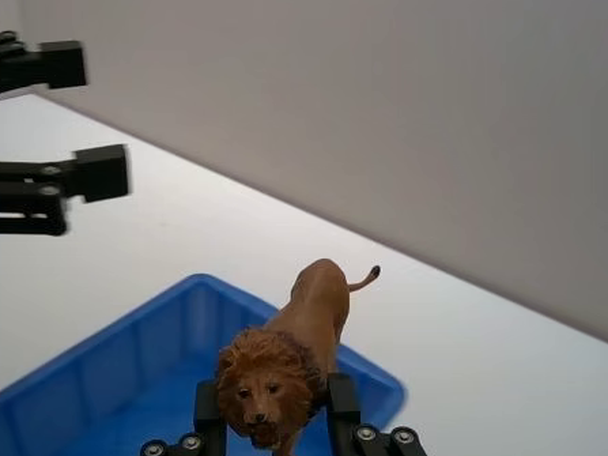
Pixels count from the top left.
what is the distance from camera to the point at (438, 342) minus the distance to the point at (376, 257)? Close to -99 mm.
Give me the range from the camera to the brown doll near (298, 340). 166 mm from the camera.
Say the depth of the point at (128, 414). Depth: 360 mm.
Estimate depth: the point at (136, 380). 368 mm or so.
